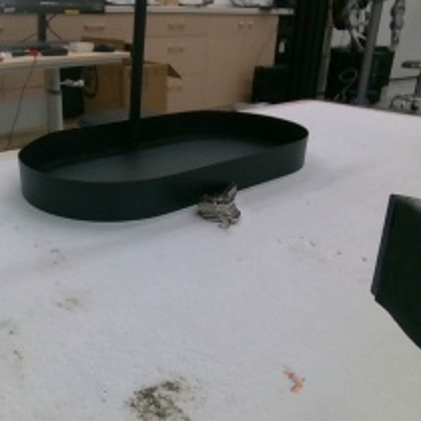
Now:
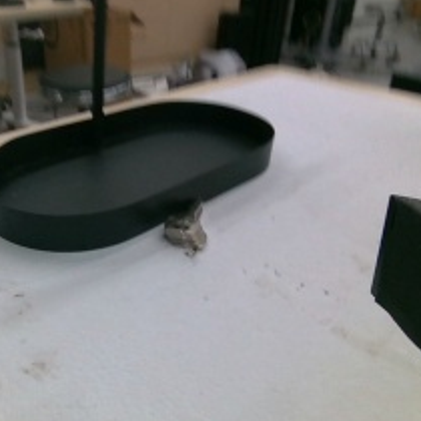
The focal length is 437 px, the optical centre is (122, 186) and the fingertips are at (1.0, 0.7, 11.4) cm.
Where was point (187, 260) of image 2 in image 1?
[220, 231]
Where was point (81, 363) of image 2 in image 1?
[113, 301]
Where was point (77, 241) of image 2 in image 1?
[112, 212]
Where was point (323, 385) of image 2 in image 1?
[361, 329]
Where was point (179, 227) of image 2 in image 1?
[212, 202]
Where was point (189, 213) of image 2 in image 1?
[223, 193]
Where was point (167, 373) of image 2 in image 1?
[199, 312]
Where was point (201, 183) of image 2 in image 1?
[234, 171]
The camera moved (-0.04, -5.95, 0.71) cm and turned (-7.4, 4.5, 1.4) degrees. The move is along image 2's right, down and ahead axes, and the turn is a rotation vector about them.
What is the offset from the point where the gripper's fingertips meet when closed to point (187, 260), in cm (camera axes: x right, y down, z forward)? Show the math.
In image 1: (220, 231)
Lens distortion: small
With the camera's turn undone = (220, 231) rotated by (7.4, -4.5, -1.4) degrees = (184, 172)
Parallax in y = 172 - 260 = -88 px
Pixels from centre = 172 - 186 = -14 px
Depth = (focal length * move down - pixels from centre * move ahead) / parallax = (437 * (-5.95) - (-14) * 0.71) / (-88) = (-2600.15 - (-9.94)) / (-88) = -2590.21 / (-88) = 29.4 cm
Right of the camera = (x - centre x) * depth / focal length = (187 - 122) * 29.4 / 437 = 4.4 cm
Down from the camera = (y - centre y) * depth / focal length = (260 - 186) * 29.4 / 437 = 5.0 cm
Offset = (right, down, depth) - fingertips = (4.4, 5.0, 29.4) - (1.0, 0.7, 11.4) = (3.4, 4.3, 18.0) cm
Is that point where the fingertips would close? no
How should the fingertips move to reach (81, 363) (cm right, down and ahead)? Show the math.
In image 1: (113, 301)
Lens distortion: small
With the camera's turn undone = (113, 301) rotated by (7.4, -4.5, -1.4) degrees = (81, 243)
Parallax in y = 243 - 363 = -120 px
Pixels from centre = 243 - 186 = 57 px
Depth = (focal length * move down - pixels from centre * move ahead) / parallax = (437 * (-5.95) - 57 * 0.71) / (-120) = (-2600.15 - 40.47) / (-120) = -2640.62 / (-120) = 22.0 cm
Right of the camera = (x - centre x) * depth / focal length = (81 - 122) * 22.0 / 437 = -2.1 cm
Down from the camera = (y - centre y) * depth / focal length = (363 - 186) * 22.0 / 437 = 8.9 cm
Offset = (right, down, depth) - fingertips = (-2.1, 8.9, 22.0) - (1.0, 0.7, 11.4) = (-3.1, 8.2, 10.6) cm
Is that point where the fingertips would close? no
